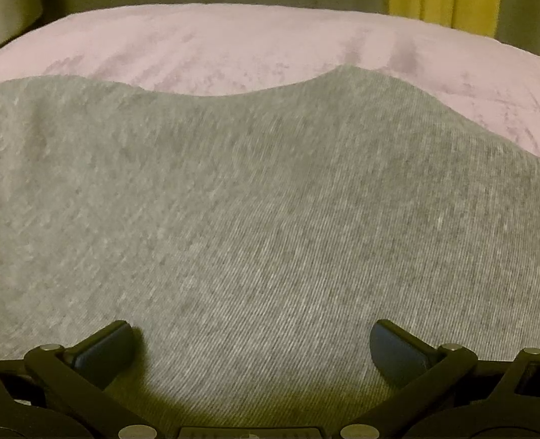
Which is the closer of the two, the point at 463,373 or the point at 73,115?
the point at 463,373

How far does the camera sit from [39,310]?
0.15 metres

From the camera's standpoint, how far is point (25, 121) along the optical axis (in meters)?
0.22

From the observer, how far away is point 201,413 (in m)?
0.13

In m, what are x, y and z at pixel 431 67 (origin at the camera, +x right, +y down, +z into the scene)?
(0.140, -0.132, 0.287)

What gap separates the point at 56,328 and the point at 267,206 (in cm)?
11.8

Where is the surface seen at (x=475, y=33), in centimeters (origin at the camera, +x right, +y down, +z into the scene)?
(59.8, -54.0, 87.8)

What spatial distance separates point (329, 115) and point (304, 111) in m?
0.01

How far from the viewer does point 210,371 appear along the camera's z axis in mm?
138

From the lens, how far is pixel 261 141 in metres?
0.21

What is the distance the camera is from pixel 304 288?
0.16 m

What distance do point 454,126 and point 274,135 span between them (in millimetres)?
104

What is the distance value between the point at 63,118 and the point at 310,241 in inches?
7.58

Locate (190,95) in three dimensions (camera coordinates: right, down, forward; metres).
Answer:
(-0.058, -0.091, 0.262)

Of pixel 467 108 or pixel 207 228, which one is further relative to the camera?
pixel 467 108

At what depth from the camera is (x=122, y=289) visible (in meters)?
0.16

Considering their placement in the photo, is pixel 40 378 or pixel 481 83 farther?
pixel 481 83

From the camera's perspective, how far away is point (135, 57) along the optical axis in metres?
0.32

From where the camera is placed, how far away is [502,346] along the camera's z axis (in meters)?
0.14

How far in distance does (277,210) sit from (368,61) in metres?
0.18

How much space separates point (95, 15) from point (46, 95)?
35.9 centimetres

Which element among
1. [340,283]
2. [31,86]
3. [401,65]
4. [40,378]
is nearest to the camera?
[40,378]

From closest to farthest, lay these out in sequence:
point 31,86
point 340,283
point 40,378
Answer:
point 40,378, point 340,283, point 31,86
